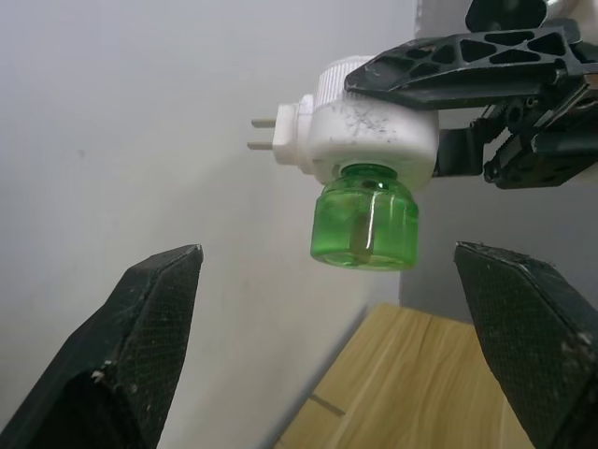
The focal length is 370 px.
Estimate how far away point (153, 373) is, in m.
0.068
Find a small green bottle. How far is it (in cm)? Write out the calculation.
Pixel: (366, 210)
Opposite edges: (362, 268), (369, 163)
Span in the image = √((369 − 362)² + (268 − 163)²) = 105 px
Real span ≈ 3.7 cm
Distance = focal length × real span ÷ span in the image = 370 × 3.7 ÷ 105 = 13.0 cm
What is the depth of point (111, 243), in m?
0.208
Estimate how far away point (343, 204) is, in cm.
12.7
